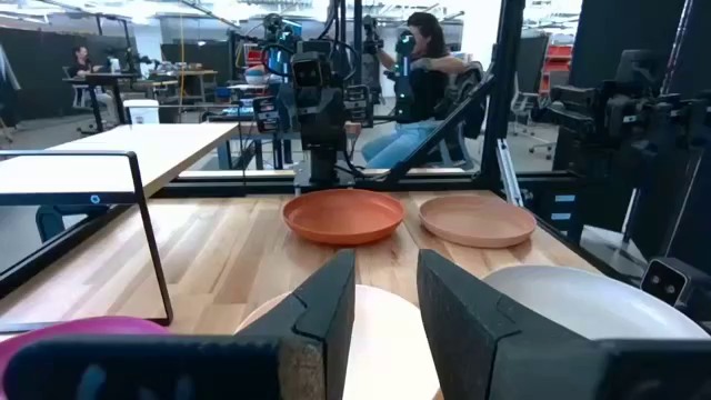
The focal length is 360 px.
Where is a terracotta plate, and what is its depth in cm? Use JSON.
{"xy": [347, 217], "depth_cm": 62.8}
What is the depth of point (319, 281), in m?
0.08
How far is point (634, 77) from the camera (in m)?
0.66
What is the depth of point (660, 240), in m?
2.08
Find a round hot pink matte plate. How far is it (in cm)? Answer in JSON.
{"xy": [102, 326], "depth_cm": 32.8}
